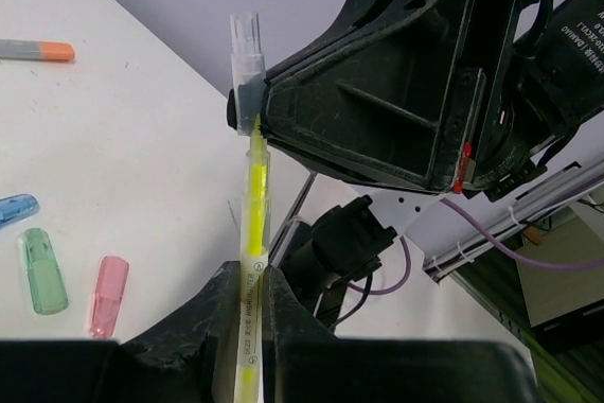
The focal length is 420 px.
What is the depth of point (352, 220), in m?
0.473
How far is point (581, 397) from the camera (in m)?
2.717
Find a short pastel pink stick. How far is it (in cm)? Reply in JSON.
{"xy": [113, 272], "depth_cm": 40.9}
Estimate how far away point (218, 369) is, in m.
0.073
